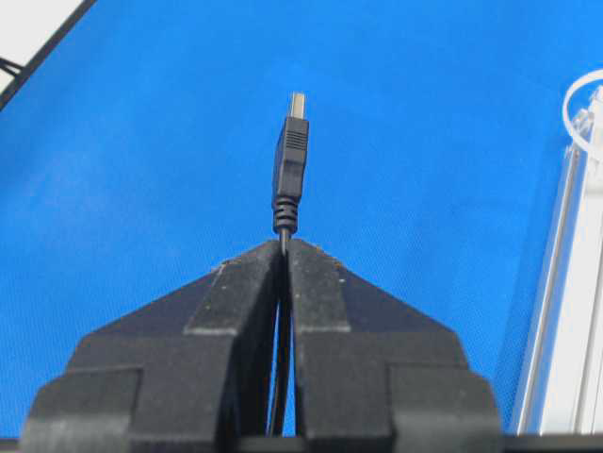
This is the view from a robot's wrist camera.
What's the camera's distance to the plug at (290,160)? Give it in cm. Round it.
17 centimetres
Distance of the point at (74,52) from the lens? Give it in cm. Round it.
32 centimetres
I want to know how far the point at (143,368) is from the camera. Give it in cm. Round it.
7 centimetres
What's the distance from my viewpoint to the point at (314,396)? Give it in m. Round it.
0.07 metres
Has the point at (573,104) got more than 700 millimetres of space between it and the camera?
no
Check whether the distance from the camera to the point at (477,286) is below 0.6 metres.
yes
